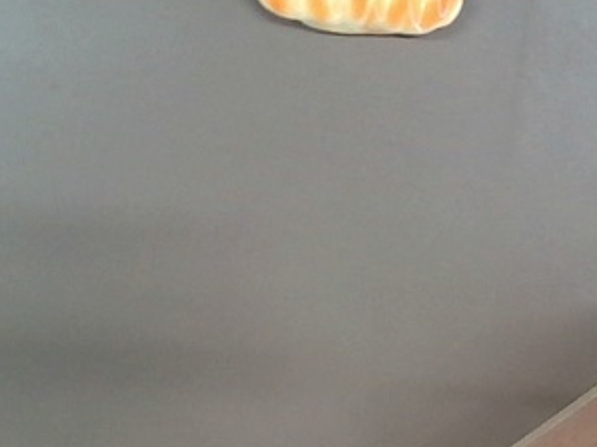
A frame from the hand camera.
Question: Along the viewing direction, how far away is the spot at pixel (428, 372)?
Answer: 55.1 centimeters

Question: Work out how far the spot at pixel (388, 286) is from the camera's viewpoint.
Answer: 54.7 centimeters

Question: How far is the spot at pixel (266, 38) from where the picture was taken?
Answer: 53.5 centimeters

